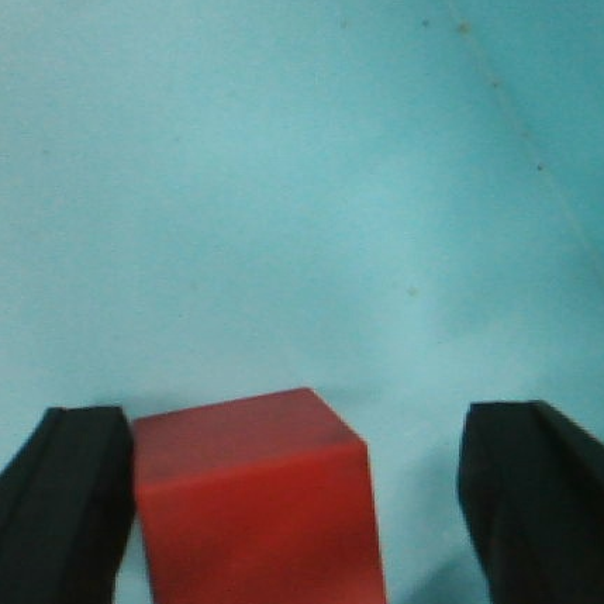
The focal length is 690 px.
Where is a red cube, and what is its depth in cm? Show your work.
Location: (255, 490)
Edges: (144, 532), (372, 503)
Size in the image = √((372 − 144)² + (532 − 503)²) = 230 px
Real size ≈ 3.3 cm
Depth = focal length × real size ÷ size in the image = 690 × 3.3 ÷ 230 = 9.9 cm
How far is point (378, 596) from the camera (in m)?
0.11
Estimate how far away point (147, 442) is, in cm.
11.9
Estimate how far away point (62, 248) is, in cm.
13.3
